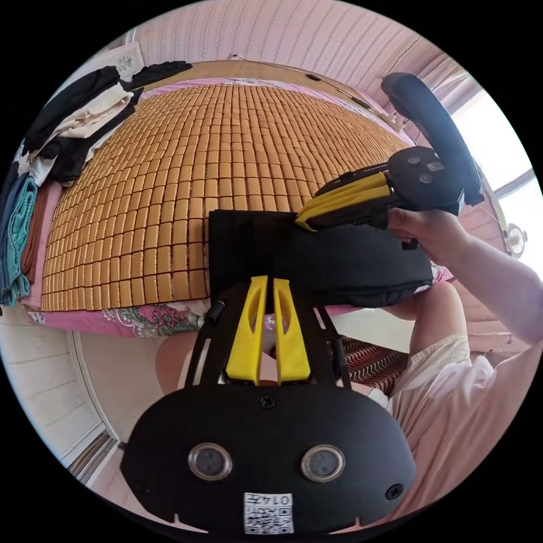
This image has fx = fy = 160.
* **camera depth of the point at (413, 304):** 49.0 centimetres
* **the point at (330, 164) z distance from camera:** 33.2 centimetres
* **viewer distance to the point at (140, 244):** 20.3 centimetres
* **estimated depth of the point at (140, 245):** 20.2 centimetres
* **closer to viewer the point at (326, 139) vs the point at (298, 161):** the point at (298, 161)
